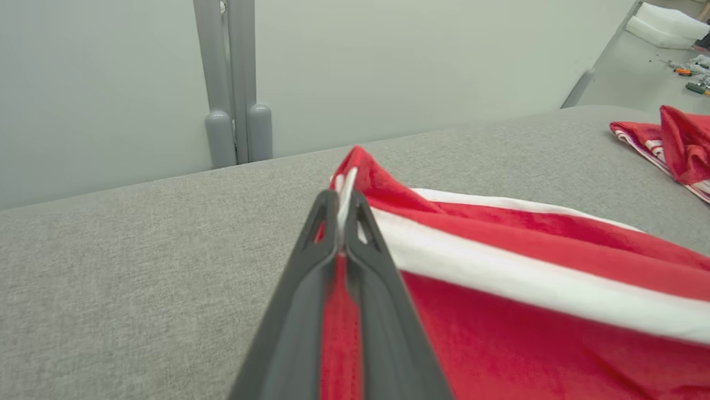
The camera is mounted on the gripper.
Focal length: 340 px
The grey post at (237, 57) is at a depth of 47.4 cm.
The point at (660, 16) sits 214.7 cm from the camera.
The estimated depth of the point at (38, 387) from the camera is 13.8 cm.
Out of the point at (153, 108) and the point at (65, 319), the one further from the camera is the point at (153, 108).
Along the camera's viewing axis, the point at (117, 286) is 17.8 cm out.
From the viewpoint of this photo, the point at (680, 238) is 29.3 cm away.
